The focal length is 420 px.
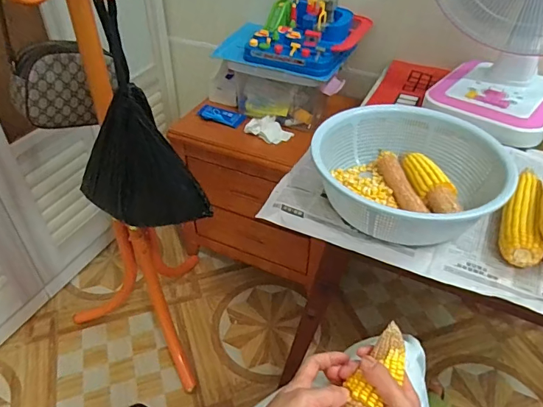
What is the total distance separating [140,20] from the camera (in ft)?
4.238

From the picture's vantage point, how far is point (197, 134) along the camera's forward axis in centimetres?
114.9

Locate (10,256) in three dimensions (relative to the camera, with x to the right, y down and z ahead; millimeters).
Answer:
(-713, 144, 1141)

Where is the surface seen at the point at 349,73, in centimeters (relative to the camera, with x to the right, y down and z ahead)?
(25.1, -42.1, 136.6)

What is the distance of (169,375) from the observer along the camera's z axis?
3.756 ft

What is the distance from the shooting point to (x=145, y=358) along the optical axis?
1.187 m

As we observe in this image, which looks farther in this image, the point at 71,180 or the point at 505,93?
the point at 71,180

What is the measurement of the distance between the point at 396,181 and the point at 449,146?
13.4 centimetres

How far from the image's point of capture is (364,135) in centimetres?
77.4

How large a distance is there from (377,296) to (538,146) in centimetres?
67.7

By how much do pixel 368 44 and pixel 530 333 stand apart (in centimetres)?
116.0

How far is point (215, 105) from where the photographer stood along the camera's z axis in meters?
1.210

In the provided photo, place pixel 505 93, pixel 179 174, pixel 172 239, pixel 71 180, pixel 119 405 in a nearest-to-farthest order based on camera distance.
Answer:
pixel 179 174 < pixel 505 93 < pixel 119 405 < pixel 71 180 < pixel 172 239

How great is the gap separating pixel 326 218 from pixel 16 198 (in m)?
0.873

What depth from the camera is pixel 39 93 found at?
0.753m

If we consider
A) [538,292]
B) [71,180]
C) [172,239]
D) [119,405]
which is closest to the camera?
[538,292]

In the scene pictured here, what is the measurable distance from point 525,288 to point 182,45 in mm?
1304

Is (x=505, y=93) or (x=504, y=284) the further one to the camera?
(x=505, y=93)

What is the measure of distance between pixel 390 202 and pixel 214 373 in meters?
0.735

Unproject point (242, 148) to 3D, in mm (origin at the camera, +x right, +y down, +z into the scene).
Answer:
(-78, -149, 1135)

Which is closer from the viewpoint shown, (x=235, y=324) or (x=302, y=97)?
(x=302, y=97)

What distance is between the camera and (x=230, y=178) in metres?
1.196

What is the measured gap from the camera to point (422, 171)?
688 mm
